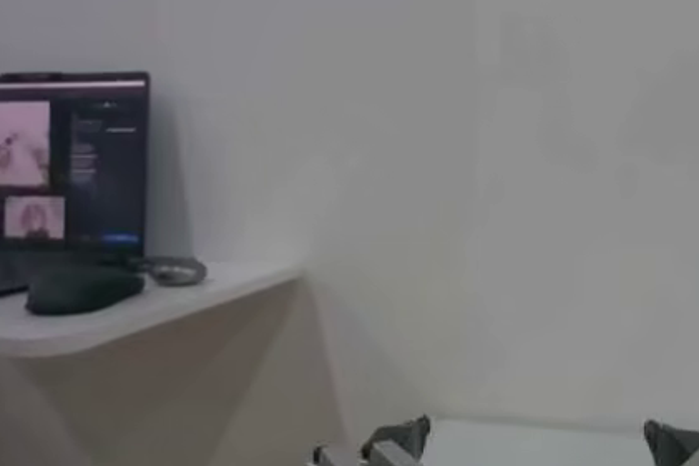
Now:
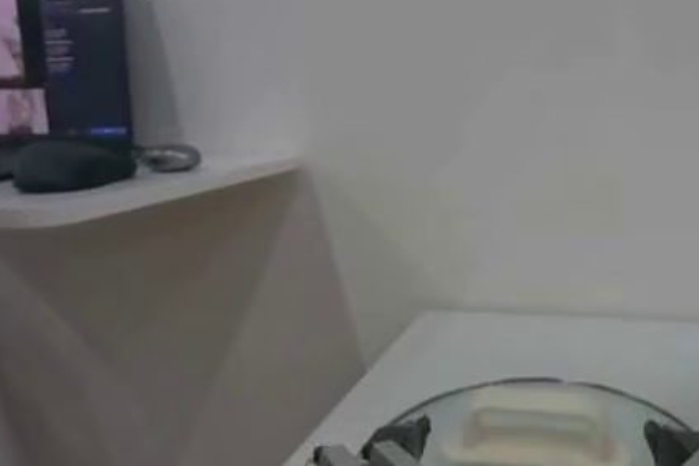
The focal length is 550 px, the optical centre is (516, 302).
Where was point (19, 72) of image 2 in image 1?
[44, 181]
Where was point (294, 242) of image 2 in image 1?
[292, 345]
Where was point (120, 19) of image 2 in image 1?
[144, 136]
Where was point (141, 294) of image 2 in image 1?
[136, 389]
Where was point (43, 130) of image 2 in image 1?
[59, 235]
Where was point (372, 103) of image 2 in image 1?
[374, 218]
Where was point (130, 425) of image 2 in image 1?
out of view
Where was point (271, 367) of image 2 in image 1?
out of view
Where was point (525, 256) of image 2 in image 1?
[517, 366]
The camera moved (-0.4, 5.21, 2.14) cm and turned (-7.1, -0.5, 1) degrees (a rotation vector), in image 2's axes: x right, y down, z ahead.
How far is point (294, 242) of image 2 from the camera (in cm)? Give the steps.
Same point in image 1: (292, 345)
Lens distortion: small
Without the rotation = (292, 345) rotated by (7.1, 0.5, -1) degrees = (298, 281)
Disparity in y = 281 - 242 = 39 px
Pixels from centre = 281 - 302 = -21 px
Depth = (focal length * move down - pixels from centre * move ahead) / disparity = (550 * 5.21 - (-21) * 2.14) / 39 = (2865.5 - (-44.94)) / 39 = 2910.44 / 39 = 74.6 cm
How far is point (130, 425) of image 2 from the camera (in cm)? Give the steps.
Same point in image 1: out of view, so can't triangulate
Estimated depth ≈ 92.1 cm
